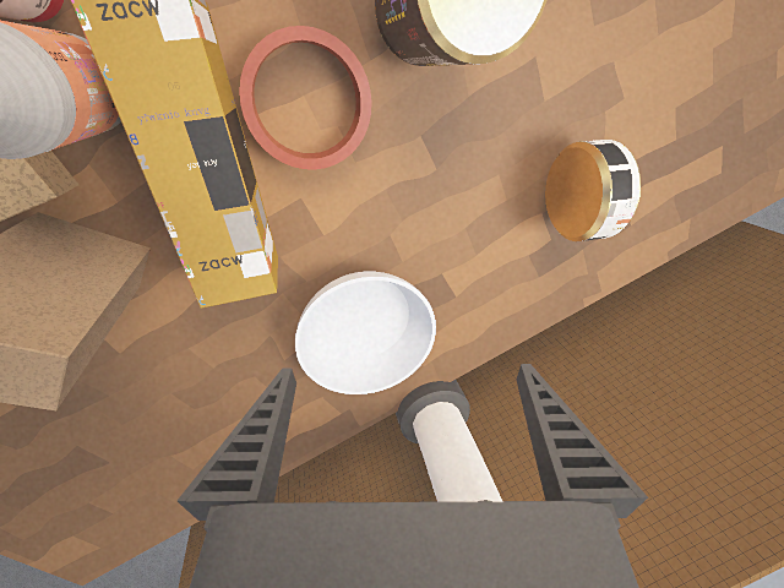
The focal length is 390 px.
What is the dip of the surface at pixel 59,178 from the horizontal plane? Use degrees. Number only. 90
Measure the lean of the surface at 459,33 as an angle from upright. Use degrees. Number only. 90
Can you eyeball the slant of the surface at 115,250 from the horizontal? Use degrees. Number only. 90
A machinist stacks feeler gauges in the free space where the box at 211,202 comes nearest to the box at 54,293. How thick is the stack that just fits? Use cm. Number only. 4.2
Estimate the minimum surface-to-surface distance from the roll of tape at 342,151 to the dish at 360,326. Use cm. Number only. 9.3
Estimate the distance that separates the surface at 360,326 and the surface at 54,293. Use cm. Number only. 24.4
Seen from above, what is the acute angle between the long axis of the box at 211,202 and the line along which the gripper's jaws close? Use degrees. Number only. 86
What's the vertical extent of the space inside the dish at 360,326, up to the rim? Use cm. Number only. 3.6
